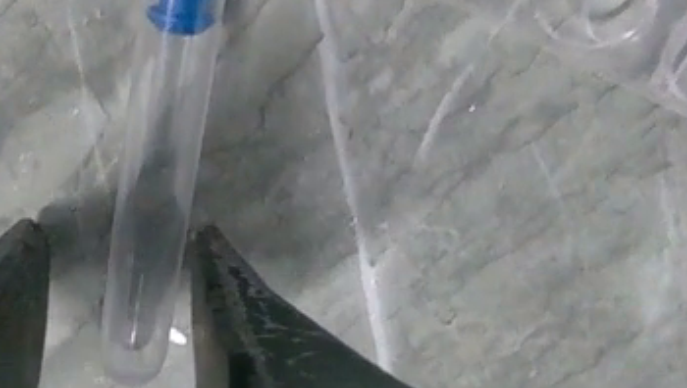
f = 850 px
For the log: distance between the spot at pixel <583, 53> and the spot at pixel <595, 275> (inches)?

1.7

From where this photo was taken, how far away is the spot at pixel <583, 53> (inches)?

5.9

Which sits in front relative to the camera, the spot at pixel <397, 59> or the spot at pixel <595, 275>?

spot at pixel <397, 59>

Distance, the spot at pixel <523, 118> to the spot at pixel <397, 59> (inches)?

1.0

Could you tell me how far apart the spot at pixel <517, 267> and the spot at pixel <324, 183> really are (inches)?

1.6

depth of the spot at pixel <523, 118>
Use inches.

6.0

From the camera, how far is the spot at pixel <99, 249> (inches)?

5.8

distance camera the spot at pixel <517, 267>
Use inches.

6.5

